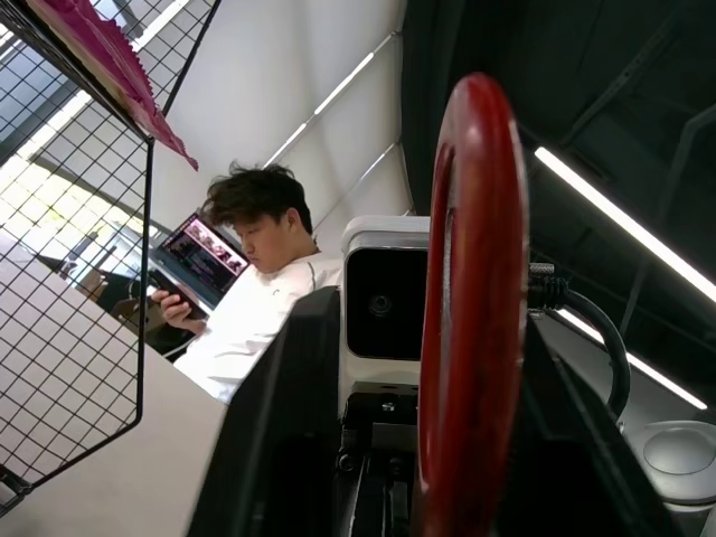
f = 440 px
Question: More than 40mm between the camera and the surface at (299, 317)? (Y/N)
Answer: Y

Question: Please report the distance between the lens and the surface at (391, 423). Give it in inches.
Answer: 5.5in

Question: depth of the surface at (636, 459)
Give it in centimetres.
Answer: 6.7cm

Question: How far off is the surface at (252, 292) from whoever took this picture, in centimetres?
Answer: 104.1cm

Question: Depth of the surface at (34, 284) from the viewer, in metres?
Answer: 0.518m

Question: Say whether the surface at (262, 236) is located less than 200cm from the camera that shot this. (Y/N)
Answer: Y

